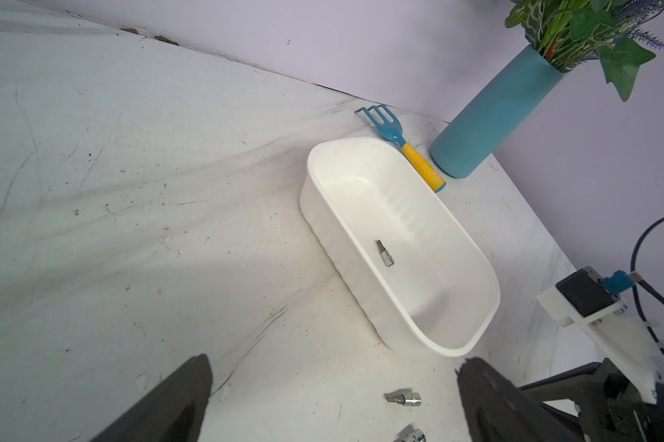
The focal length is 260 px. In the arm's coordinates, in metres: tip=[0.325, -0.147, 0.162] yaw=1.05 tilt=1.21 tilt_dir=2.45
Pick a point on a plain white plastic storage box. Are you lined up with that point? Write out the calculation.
Plain white plastic storage box: at (428, 301)
Where the gripper would land, going straight down: (259, 418)
Error right in the picture ≈ 0.184 m
Error up in the picture ≈ 0.119 m
Picture right, in the arm's axes = (cos(yaw), sin(yaw)) = (cos(1.05), sin(1.05)) = (0.498, 0.867)
Picture up, in the arm's axes = (-sin(yaw), cos(yaw)) = (-0.867, 0.498)
Move = error right × picture right + error up × picture up = 0.184 × (0.498, 0.867) + 0.119 × (-0.867, 0.498) = (-0.012, 0.219) m
New position = tip + move = (0.325, -0.147) + (-0.012, 0.219) = (0.313, 0.072) m
Distance to move = √((-0.012)² + 0.219²) = 0.219 m
Lined up (within 0.02 m)? 0.219 ≥ 0.02, so no
